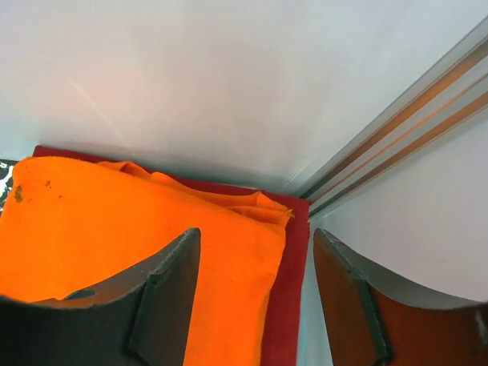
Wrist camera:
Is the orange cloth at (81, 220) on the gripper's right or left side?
Left
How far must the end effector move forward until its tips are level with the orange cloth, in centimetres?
5.8 centimeters
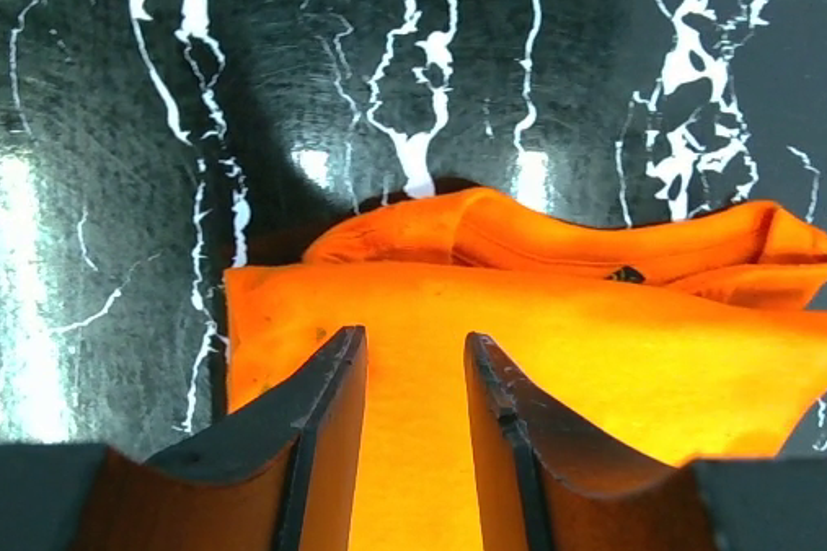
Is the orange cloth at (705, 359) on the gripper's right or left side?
Right
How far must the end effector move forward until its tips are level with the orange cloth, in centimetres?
2.9 centimeters
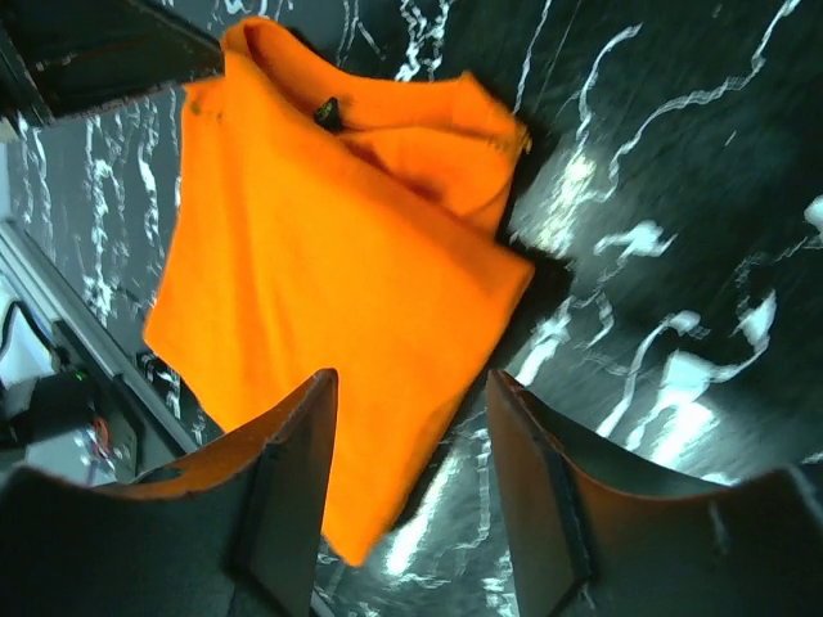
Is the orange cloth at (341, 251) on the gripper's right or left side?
Left
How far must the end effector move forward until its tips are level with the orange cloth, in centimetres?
7.6 centimeters
